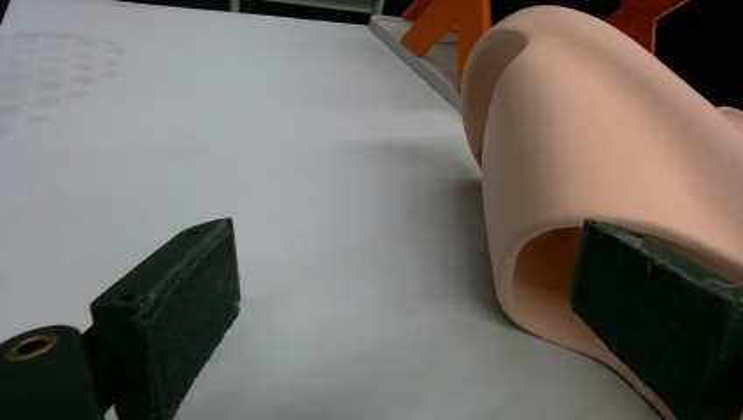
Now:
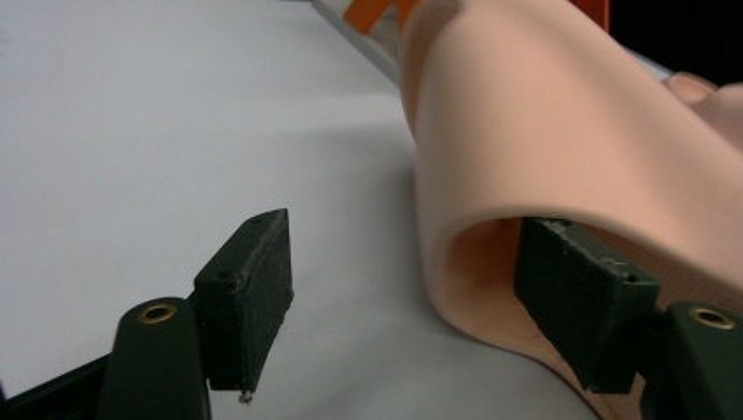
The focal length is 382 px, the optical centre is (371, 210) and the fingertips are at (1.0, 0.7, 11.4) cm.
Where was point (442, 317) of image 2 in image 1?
[509, 318]
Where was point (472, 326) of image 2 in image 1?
[534, 326]
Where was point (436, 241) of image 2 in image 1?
[507, 247]
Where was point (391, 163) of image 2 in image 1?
[446, 174]
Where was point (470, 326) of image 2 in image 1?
[532, 326]
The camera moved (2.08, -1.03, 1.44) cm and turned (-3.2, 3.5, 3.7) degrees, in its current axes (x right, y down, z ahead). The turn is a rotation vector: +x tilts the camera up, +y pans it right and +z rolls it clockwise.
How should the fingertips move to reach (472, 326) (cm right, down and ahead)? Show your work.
Match in image 1: (534, 326)
Lens distortion: small
With the camera's turn undone = (534, 326) rotated by (3.2, -3.5, -3.7) degrees = (511, 291)
Disparity in x = 511 - 472 = 39 px
Pixels from centre = 511 - 371 = 140 px
Depth = (focal length * move right - pixels from centre * move ahead) / disparity = (382 * 2.08 - 140 * 1.44) / 39 = (794.56 - 201.6) / 39 = 592.96 / 39 = 15.2 cm
Right of the camera = (x - centre x) * depth / focal length = (472 - 371) * 15.2 / 382 = 4.0 cm
Down from the camera = (y - centre y) * depth / focal length = (326 - 210) * 15.2 / 382 = 4.6 cm
Offset = (right, down, depth) - fingertips = (4.0, 4.6, 15.2) - (1.0, 0.7, 11.4) = (3.0, 3.9, 3.8) cm
Would closing now pinch that exact spot? no
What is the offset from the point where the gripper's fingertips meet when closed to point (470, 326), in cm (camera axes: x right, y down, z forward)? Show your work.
Match in image 1: (532, 326)
Lens distortion: small
With the camera's turn undone = (532, 326) rotated by (3.2, -3.5, -3.7) degrees = (509, 291)
Disparity in x = 509 - 470 = 39 px
Pixels from centre = 509 - 371 = 138 px
Depth = (focal length * move right - pixels from centre * move ahead) / disparity = (382 * 2.08 - 138 * 1.44) / 39 = (794.56 - 198.72) / 39 = 595.84 / 39 = 15.3 cm
Right of the camera = (x - centre x) * depth / focal length = (470 - 371) * 15.3 / 382 = 4.0 cm
Down from the camera = (y - centre y) * depth / focal length = (326 - 210) * 15.3 / 382 = 4.6 cm
Offset = (right, down, depth) - fingertips = (4.0, 4.6, 15.3) - (1.0, 0.7, 11.4) = (3.0, 3.9, 3.9) cm
Would closing now pinch that exact spot? no
